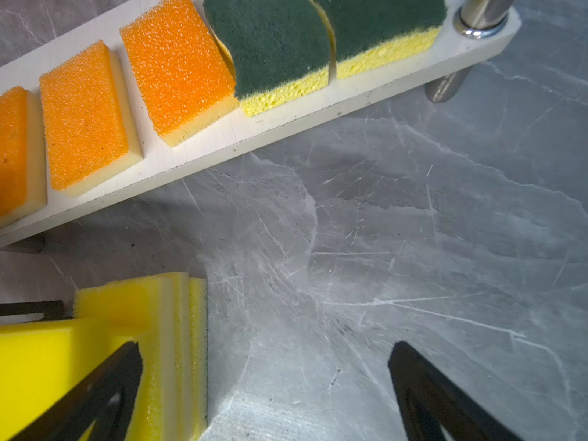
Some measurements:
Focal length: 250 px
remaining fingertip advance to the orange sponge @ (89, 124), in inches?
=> 5.7
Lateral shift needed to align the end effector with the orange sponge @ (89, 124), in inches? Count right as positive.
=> -5.8
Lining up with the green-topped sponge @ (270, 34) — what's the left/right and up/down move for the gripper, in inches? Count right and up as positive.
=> +0.0, +4.6
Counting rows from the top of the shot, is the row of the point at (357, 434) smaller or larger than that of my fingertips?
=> larger
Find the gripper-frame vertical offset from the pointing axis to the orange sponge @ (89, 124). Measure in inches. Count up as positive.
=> +2.4
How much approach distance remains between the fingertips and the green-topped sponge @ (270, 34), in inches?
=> 5.7
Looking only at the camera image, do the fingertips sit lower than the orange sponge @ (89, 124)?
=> yes
